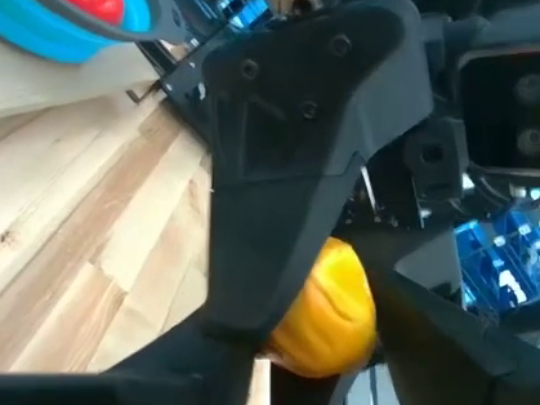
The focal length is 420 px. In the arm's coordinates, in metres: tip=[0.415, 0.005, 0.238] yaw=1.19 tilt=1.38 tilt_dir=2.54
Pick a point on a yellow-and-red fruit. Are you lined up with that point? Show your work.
Yellow-and-red fruit: pixel (321, 302)
Where the gripper would land, going straight down: below the image
Error right in the image ≈ -0.012 m
Error up in the image ≈ -0.017 m (measured in the arm's xy plane; from this camera angle, the point appears above the landing spot)
Image right, in the arm's axes = (cos(yaw), sin(yaw)) = (cos(1.19), sin(1.19)) = (0.372, 0.928)
Image up, in the arm's axes = (-sin(yaw), cos(yaw)) = (-0.928, 0.372)
Move = error right × image right + error up × image up = -0.012 × (0.372, 0.928) + (-0.017) × (-0.928, 0.372) = (0.011, -0.017) m
Target = tip + move = (0.415, 0.005) + (0.011, -0.017) = (0.426, -0.012) m
Distance to move = √(0.011² + (-0.017)²) = 0.02025 m
Lined up (within 0.02 m)? 0.02025 ≥ 0.02, so no
